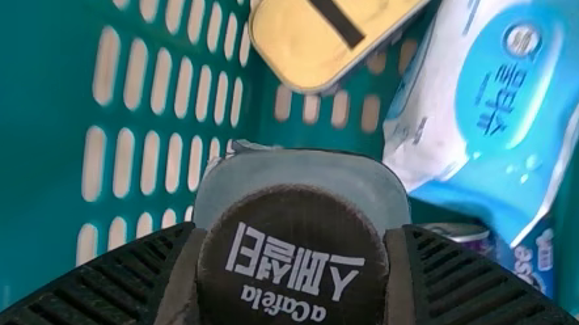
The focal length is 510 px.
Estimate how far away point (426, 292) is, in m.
0.098
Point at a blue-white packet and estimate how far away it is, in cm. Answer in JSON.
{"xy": [485, 113], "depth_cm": 25.6}
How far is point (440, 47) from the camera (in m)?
0.262
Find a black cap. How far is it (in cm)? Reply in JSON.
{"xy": [294, 264], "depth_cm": 10.5}
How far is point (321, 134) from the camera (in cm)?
31.2
